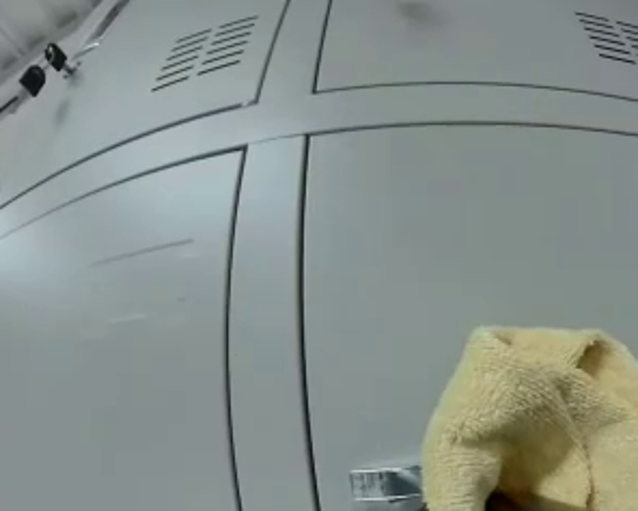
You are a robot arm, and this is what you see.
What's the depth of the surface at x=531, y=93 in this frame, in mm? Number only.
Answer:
146
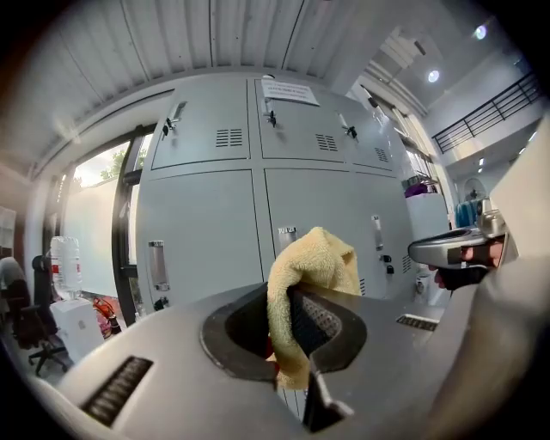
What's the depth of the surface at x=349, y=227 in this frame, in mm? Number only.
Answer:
321
